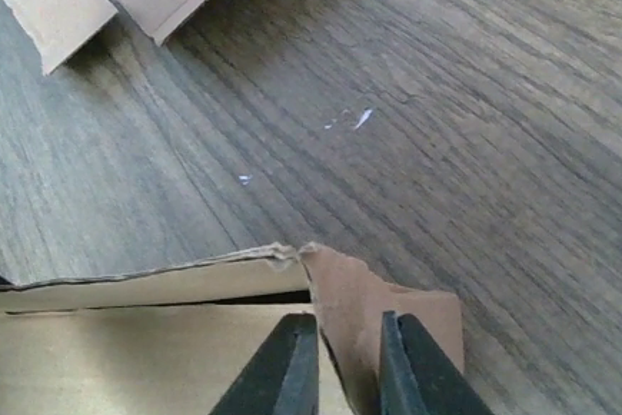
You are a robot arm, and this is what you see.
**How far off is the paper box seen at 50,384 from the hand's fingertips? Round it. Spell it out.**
Ten centimetres

